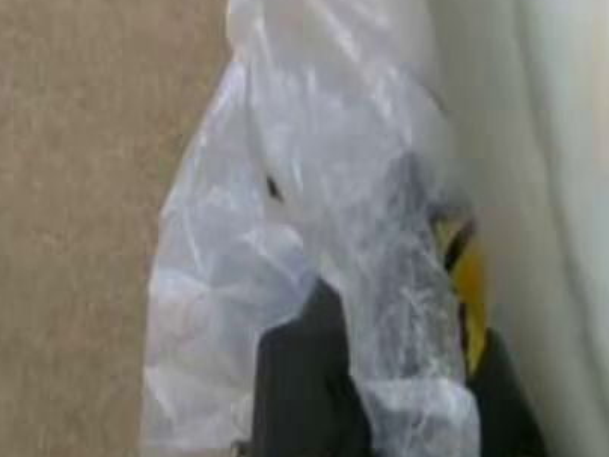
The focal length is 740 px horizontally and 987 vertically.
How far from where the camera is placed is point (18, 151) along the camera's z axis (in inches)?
21.93

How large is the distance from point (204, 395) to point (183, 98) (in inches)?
19.62

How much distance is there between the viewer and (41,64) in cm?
60.6

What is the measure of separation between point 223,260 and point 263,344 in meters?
0.027

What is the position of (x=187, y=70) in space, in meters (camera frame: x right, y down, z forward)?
(-0.100, -0.101, 0.640)

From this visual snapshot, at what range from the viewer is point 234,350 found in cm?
14.0

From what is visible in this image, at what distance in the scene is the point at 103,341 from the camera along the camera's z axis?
0.492 metres

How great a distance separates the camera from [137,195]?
0.561 meters

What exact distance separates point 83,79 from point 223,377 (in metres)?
0.509

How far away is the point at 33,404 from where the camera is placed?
18.02 inches

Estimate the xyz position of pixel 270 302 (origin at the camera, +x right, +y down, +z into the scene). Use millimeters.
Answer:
(-6, 10, 136)

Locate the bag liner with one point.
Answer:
(320, 104)

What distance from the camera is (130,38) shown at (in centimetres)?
64.3

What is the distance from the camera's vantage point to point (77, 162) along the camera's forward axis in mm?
563
